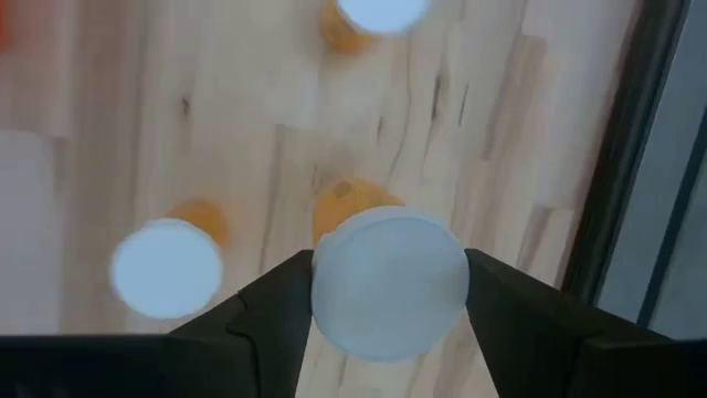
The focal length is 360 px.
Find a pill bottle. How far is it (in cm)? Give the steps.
Position in the image: (386, 281)
Edges: (313, 269), (469, 272)
Apparent span = sqrt((469 - 313)^2 + (272 - 269)^2) = 156 px
Physical span: about 4.2 cm
Distance = focal length * physical span / apparent span = 360 * 4.2 / 156 = 9.7 cm
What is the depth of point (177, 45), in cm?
20.0
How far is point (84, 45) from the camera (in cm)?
19.0
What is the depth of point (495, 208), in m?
0.269
